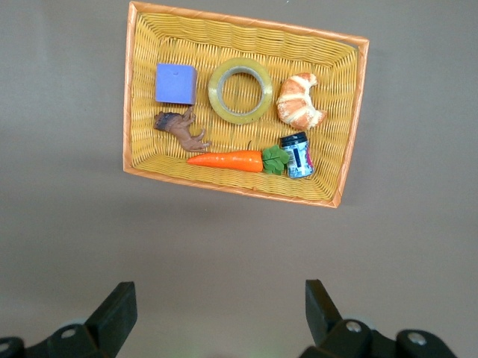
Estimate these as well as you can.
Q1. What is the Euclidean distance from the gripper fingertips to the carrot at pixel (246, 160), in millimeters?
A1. roughly 388 mm

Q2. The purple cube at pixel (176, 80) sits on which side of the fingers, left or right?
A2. left

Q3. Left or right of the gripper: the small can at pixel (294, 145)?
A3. right

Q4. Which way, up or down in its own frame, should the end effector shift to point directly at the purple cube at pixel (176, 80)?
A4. up

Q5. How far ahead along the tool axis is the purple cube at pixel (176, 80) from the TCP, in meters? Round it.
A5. roughly 0.34 m

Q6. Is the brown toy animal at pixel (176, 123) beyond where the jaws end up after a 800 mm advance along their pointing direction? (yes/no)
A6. no

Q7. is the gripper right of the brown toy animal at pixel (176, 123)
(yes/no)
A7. yes

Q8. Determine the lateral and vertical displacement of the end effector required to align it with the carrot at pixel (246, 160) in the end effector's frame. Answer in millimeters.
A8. 25 mm to the right, 52 mm up

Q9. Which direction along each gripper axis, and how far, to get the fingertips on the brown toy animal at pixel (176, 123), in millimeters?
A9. 103 mm to the left, 120 mm up, 383 mm forward

